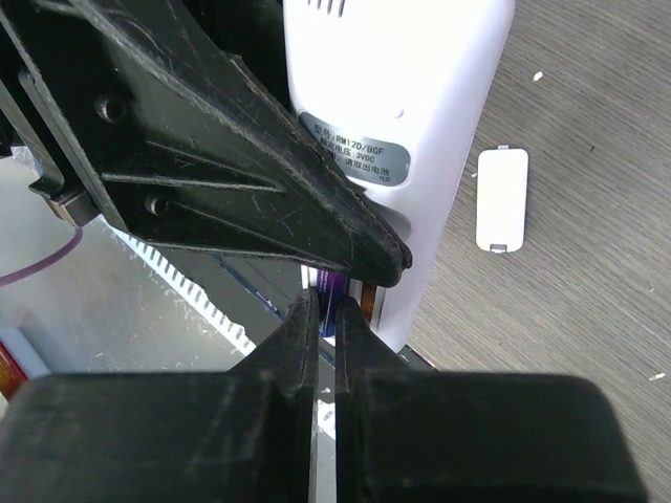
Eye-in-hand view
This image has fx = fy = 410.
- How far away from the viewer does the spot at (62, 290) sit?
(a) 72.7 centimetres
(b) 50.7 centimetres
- b
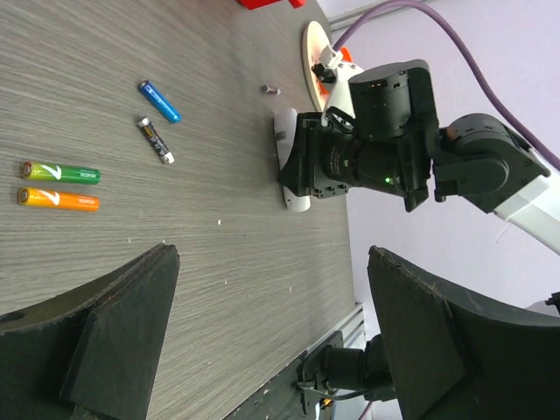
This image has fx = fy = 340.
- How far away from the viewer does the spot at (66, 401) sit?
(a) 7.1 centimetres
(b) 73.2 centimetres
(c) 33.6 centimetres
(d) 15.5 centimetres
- a
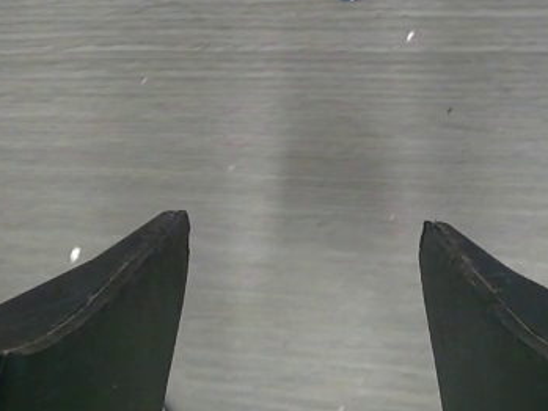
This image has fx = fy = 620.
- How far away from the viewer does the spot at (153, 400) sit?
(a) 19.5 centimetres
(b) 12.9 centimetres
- b
